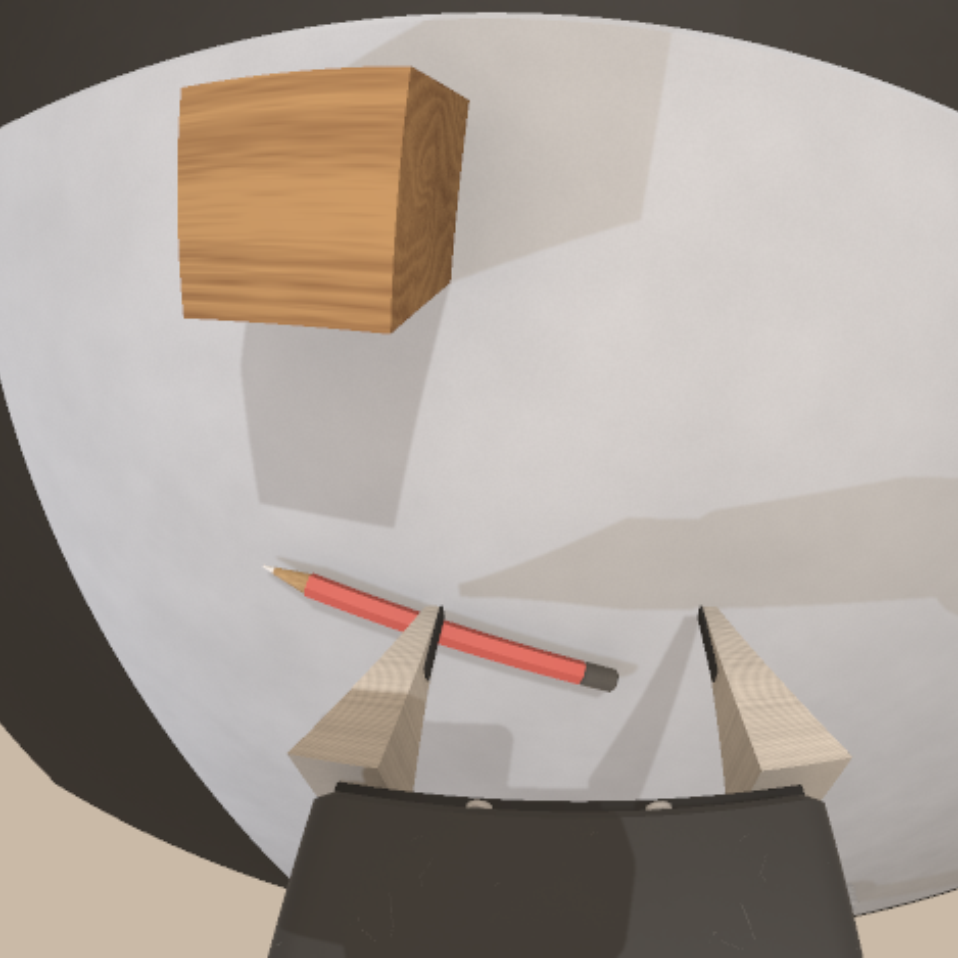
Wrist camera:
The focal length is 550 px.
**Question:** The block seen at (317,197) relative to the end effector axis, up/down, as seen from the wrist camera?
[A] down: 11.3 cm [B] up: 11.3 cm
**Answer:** B

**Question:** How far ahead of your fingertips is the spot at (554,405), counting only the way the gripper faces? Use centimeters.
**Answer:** 0.7 cm

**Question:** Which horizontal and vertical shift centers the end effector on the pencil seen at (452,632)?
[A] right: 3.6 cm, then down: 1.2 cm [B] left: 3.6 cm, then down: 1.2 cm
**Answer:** B

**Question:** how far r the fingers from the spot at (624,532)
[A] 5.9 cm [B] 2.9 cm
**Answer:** B

